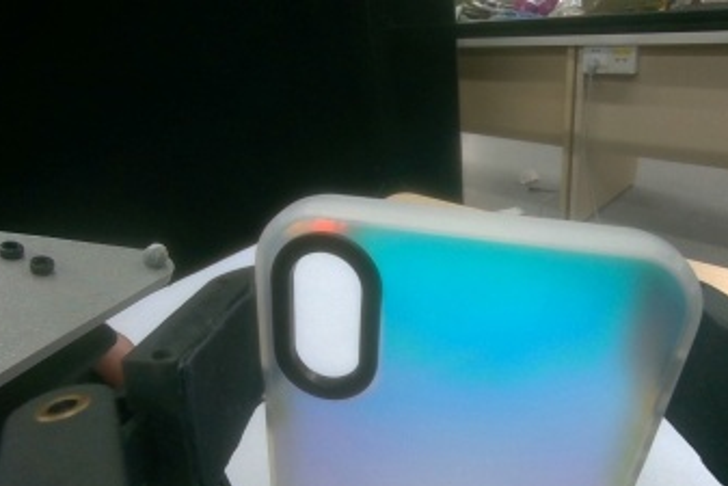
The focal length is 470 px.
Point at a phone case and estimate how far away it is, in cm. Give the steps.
Pixel: (487, 417)
Opposite edges: (262, 356), (685, 356)
Size in the image = 685 - 262 = 423 px
Physical size ≈ 7.0 cm
Distance = focal length · physical size / size in the image = 470 · 7.0 / 423 = 7.8 cm
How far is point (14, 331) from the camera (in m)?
0.09
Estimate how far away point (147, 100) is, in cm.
98.2
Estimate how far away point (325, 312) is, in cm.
7.6
